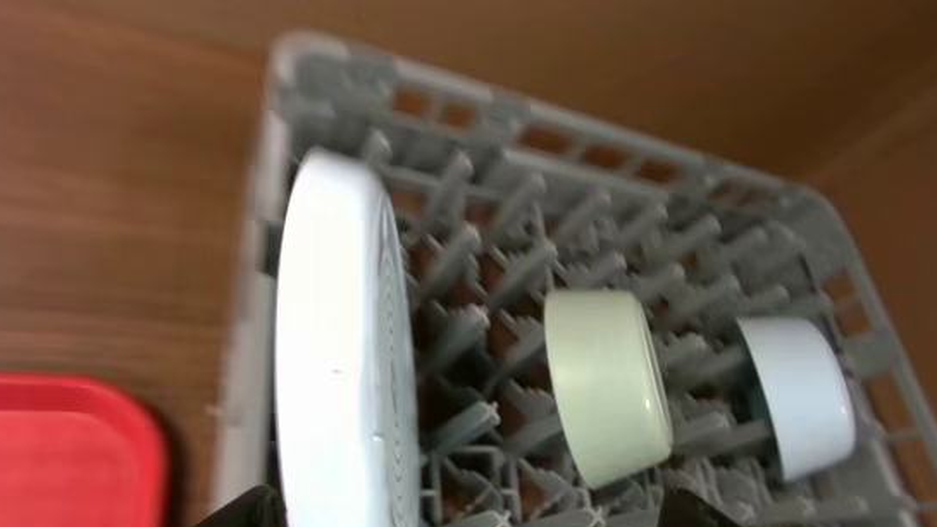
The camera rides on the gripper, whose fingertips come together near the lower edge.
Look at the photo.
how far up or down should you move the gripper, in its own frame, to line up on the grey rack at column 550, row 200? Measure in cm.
Go 3.6 cm down.
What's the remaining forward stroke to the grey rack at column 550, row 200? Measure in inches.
14.7 in from the fingertips.
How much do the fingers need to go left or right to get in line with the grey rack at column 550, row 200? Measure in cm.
6.2 cm right, approximately.
